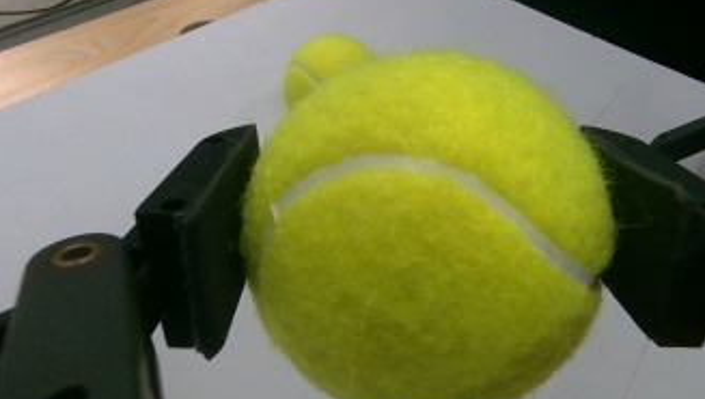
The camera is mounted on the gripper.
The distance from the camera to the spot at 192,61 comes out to 37.0 cm.
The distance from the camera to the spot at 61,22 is 161.3 cm.
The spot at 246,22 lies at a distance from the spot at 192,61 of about 7.0 cm.
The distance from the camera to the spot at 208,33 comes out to 39.7 cm.
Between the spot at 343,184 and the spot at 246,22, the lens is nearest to the spot at 343,184.
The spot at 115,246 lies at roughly 7.8 cm from the camera.
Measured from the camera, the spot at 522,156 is 7.3 cm away.
